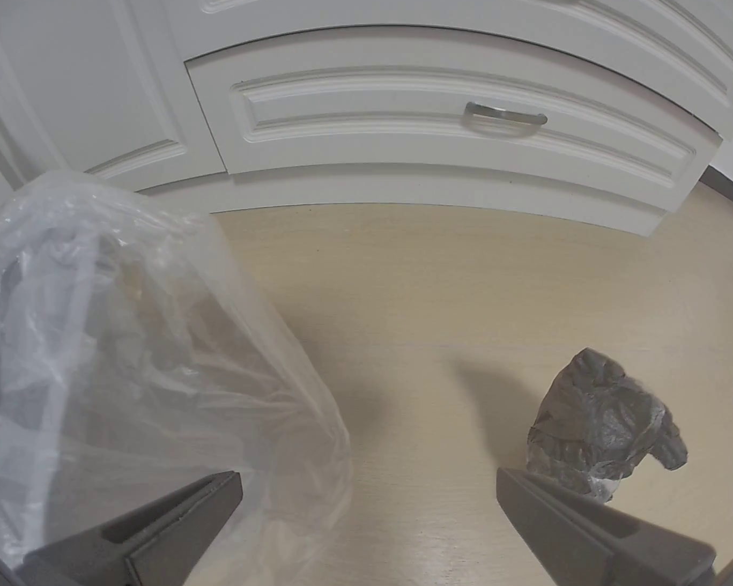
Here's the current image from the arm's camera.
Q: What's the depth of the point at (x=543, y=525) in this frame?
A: 5.5 cm
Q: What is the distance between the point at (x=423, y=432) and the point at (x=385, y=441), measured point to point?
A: 4.0 cm
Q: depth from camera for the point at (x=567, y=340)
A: 30.2 cm
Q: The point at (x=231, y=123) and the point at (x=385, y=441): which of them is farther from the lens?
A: The point at (x=231, y=123)
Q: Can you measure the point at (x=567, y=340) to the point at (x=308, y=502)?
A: 35.2 cm
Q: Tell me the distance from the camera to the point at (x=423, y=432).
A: 24.9 cm
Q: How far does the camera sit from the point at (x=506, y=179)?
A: 39.9 cm
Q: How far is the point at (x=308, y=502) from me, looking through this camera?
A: 21.1 cm
